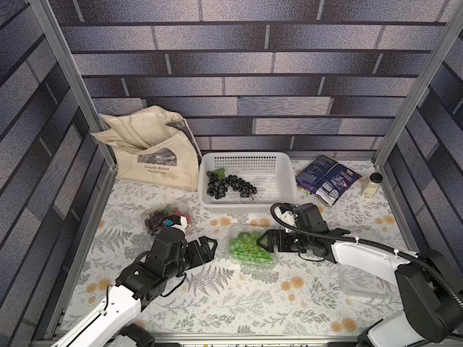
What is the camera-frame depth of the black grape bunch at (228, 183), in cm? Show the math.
Opposite edges: (206, 183), (250, 183)
Physical size: about 17.8 cm
Apparent size = 250 - 206 = 44 px
Focal length: about 280 px
Depth = focal length * physical size / apparent size = 280 * 17.8 / 44 = 113.3 cm
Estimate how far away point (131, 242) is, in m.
0.985
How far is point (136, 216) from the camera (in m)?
1.051
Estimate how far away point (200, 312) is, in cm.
83.5
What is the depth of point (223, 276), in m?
0.905
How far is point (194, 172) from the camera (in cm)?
109.5
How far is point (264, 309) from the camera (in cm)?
84.1
